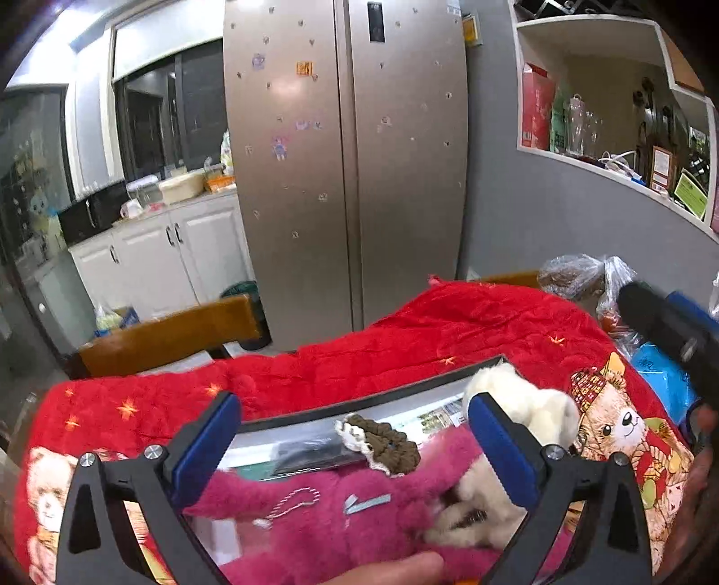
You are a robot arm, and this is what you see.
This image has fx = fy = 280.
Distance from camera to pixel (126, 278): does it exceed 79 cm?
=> Yep
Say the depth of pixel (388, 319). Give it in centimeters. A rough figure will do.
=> 37 cm
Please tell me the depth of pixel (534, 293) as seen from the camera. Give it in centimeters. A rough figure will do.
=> 38 cm
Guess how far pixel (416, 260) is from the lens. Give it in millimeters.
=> 1163 mm
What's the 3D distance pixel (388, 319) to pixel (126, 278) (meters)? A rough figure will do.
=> 1.71 m
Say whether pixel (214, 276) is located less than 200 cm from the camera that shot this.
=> Yep
